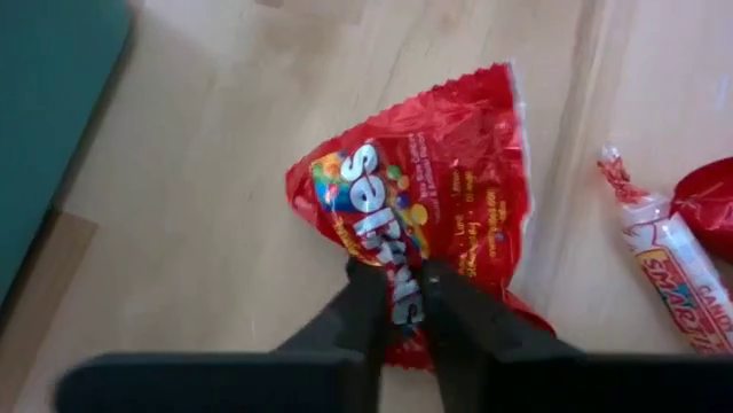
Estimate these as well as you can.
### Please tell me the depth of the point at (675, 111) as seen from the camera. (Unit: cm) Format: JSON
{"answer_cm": 10.9}

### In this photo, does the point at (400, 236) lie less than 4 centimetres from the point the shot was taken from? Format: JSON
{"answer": false}

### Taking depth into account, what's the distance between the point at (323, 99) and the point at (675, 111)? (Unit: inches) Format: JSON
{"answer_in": 4.2}

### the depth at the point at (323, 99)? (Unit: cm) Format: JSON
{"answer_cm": 12.5}

